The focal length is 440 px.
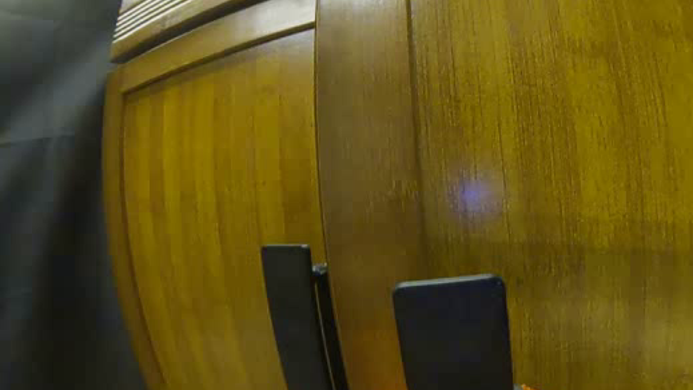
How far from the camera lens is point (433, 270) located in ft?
0.419

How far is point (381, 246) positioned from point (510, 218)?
4.1cm

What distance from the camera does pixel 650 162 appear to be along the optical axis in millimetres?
111

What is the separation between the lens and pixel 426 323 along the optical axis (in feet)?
0.309

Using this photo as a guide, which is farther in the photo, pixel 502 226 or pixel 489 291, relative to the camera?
pixel 502 226

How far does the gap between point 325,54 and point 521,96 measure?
64 millimetres

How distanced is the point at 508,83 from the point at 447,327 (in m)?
0.085

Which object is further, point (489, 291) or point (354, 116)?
point (354, 116)

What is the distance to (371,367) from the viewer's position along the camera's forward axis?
128 mm

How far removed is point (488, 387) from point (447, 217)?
0.060m

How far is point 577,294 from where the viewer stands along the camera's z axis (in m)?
0.119

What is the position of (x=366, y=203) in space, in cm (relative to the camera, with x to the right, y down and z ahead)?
(0.6, 0.3, 12.9)

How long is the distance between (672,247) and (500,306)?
7.4 centimetres

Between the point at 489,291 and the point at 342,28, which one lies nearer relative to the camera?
the point at 489,291

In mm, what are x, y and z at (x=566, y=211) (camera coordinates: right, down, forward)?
(68, 6, 119)

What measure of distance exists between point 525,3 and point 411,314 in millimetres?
115

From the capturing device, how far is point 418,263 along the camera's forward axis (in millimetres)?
125

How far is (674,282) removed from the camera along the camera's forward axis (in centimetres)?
10.9

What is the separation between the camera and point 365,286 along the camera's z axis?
128 millimetres

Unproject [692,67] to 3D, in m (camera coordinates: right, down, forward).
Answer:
(0.113, -0.053, 0.104)

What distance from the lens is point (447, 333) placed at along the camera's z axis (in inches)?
3.65
